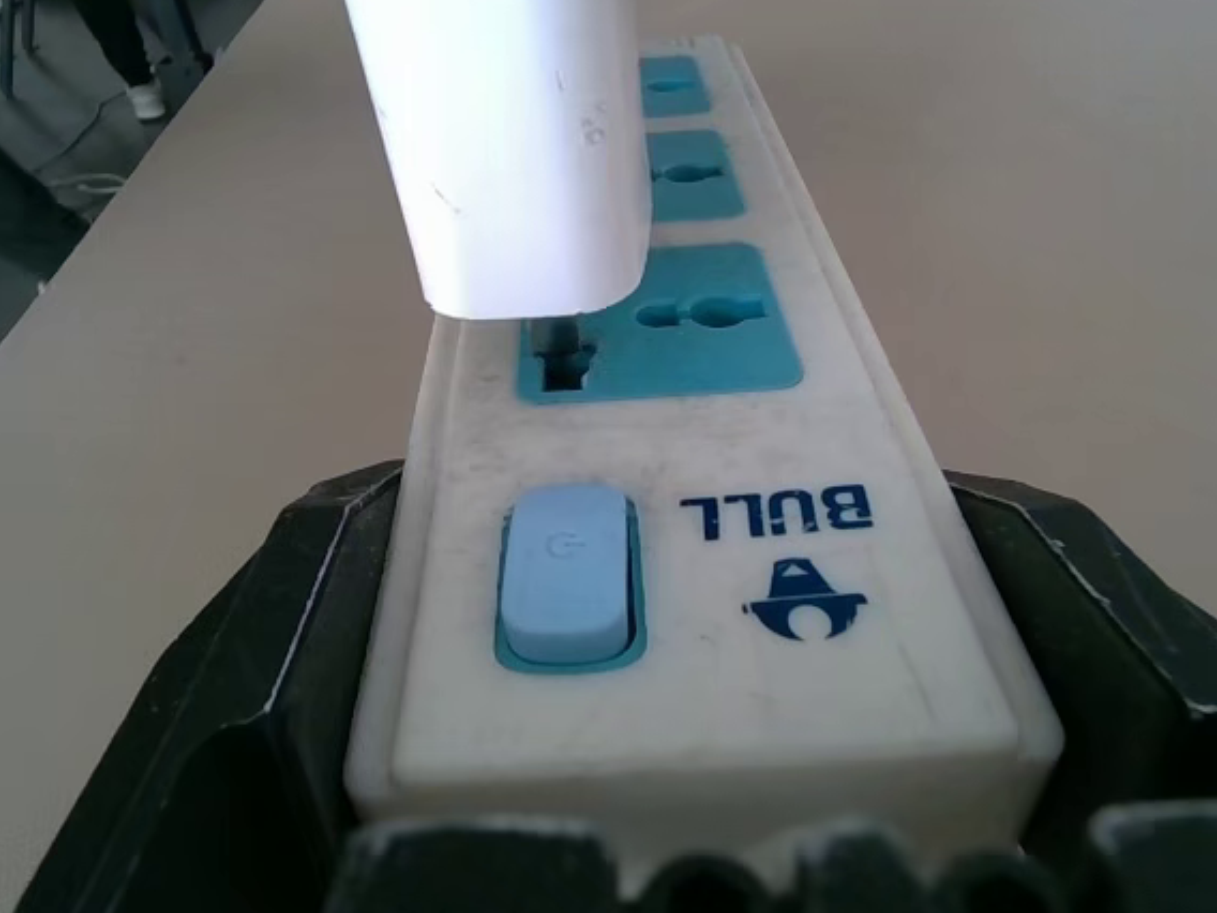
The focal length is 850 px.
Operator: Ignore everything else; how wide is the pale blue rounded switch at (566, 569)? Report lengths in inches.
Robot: 0.4
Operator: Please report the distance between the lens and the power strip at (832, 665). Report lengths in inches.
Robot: 2.6
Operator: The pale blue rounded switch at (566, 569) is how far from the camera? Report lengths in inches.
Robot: 2.8
